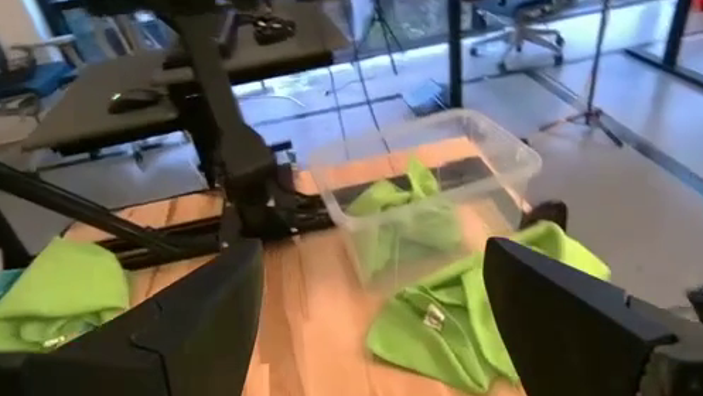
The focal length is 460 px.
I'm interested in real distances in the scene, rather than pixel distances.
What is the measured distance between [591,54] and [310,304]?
3.399 meters

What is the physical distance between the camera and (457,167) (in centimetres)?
76.3

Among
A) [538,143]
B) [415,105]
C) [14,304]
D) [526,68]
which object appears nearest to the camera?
[14,304]

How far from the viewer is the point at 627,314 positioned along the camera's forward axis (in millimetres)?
70

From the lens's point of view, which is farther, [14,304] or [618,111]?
[618,111]

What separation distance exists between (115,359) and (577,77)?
11.262ft

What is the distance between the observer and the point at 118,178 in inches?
109.03

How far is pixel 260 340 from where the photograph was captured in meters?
0.567

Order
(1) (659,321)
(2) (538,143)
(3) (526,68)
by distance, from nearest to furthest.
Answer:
1. (1) (659,321)
2. (2) (538,143)
3. (3) (526,68)

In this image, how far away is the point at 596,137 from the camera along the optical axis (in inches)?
94.66

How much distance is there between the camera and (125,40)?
261.1cm

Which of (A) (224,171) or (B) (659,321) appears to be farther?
(A) (224,171)

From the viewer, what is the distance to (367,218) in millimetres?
500

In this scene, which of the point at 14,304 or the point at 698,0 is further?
the point at 698,0

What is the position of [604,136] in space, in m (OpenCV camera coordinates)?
(1.317, -0.322, 2.403)

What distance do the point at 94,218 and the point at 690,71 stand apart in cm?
339.1

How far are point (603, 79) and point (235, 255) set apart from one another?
133.33 inches

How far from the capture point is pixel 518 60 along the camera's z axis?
3367mm

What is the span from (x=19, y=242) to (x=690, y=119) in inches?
114.98

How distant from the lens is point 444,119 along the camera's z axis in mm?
677

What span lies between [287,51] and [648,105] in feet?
7.881

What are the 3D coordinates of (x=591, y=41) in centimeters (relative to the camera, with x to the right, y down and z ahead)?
(180.1, -117.3, 342.2)

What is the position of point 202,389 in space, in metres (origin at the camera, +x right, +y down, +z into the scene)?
(-0.023, 0.030, 0.072)
